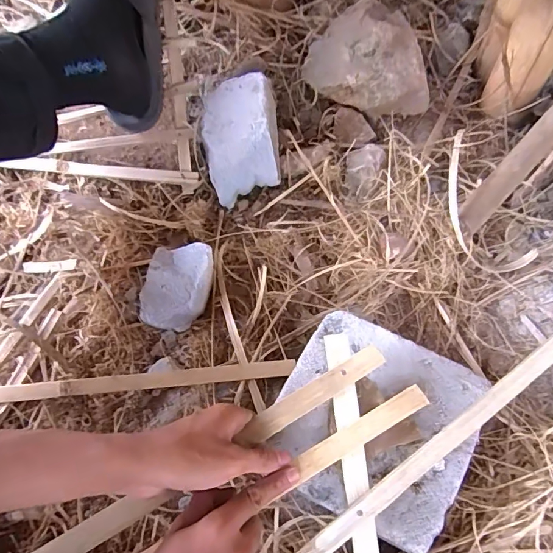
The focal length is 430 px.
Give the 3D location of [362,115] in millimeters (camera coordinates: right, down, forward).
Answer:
(137, -248, 706)

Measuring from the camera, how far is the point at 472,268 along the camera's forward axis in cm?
60.8

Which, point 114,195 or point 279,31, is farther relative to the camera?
point 279,31

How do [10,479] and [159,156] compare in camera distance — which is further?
[159,156]

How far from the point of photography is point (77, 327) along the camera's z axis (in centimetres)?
54.8

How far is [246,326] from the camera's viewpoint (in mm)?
537

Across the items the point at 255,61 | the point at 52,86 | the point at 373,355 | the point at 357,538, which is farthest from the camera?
the point at 255,61

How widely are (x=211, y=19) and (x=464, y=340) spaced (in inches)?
25.74

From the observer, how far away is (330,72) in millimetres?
674

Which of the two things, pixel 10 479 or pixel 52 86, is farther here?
pixel 52 86

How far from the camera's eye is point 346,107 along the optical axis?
0.700 m

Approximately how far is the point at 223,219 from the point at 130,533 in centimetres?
42.5

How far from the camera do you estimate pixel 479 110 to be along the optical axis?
0.703 metres

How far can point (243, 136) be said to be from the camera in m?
0.603

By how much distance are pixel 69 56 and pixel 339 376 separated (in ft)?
1.592

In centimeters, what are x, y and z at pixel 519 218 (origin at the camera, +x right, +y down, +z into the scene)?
(35.6, -8.1, 62.8)

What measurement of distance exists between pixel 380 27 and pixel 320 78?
0.107 meters

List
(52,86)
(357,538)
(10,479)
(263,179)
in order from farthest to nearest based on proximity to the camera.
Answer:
1. (263,179)
2. (52,86)
3. (357,538)
4. (10,479)

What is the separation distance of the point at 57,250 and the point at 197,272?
0.224m

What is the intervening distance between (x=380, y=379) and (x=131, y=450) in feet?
0.837

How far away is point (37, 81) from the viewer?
51.8 centimetres

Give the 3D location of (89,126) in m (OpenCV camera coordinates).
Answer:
(-0.297, -0.234, 0.735)

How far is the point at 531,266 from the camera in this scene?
0.597 metres
